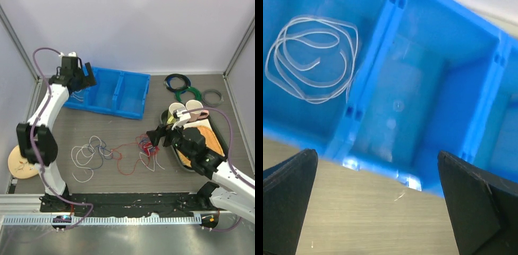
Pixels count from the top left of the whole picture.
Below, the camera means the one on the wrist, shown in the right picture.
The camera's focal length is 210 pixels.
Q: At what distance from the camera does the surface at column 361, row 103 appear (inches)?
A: 8.8in.
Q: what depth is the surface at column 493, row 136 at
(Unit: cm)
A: 41.4cm.
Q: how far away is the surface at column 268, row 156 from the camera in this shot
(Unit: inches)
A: 11.7in.
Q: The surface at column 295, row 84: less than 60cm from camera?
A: Yes.
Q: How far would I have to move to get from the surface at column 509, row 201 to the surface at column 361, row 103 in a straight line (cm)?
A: 17.7cm.
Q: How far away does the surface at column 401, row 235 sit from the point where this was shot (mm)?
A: 366mm.
